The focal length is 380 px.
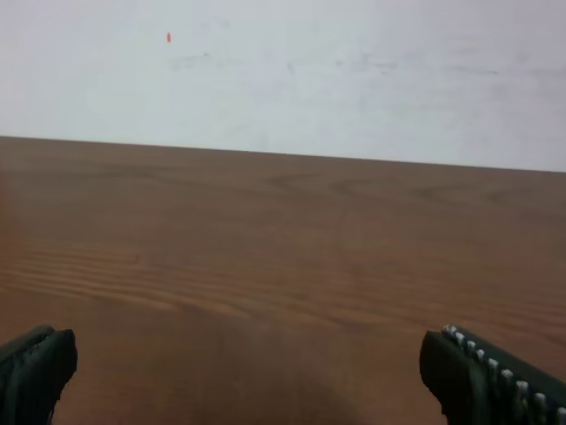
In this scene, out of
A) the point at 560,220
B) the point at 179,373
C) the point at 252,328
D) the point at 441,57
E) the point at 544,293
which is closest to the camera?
the point at 179,373

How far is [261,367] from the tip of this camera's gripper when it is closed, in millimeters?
200

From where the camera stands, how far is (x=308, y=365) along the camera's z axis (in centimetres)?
28.4

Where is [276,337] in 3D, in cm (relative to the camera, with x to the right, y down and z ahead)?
(-0.6, 9.9, 30.4)

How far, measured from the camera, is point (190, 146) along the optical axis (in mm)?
612

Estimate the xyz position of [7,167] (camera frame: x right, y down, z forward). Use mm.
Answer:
(-399, -66, 520)

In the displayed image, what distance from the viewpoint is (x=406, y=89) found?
1.842 ft

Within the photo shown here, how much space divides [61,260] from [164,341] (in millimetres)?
155

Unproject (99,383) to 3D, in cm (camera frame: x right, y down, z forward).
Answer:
(-12.8, 11.9, 25.5)

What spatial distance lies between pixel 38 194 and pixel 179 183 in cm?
17.9

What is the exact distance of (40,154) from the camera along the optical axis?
0.565 metres

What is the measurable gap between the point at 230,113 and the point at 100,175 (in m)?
0.211

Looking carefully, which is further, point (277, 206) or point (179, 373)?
point (277, 206)

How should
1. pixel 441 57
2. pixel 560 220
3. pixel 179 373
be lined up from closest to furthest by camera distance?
pixel 179 373 → pixel 560 220 → pixel 441 57

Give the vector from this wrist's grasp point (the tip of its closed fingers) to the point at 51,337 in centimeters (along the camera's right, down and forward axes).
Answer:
(-4.6, -0.4, -0.8)

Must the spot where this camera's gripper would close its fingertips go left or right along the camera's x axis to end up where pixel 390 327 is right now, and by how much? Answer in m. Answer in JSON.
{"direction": "right", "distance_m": 0.096}

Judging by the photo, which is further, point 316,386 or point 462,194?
point 462,194

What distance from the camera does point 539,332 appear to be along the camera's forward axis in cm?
33.0

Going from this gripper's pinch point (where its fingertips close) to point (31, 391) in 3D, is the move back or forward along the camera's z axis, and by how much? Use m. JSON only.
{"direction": "back", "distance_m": 0.017}

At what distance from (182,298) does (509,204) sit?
0.433m

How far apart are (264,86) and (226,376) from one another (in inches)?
16.49

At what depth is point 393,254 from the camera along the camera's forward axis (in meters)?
0.407

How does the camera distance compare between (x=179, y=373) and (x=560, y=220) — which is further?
(x=560, y=220)

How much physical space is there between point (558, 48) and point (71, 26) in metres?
0.668

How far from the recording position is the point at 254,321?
1.033 feet

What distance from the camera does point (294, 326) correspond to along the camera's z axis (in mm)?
315

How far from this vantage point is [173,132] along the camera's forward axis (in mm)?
600
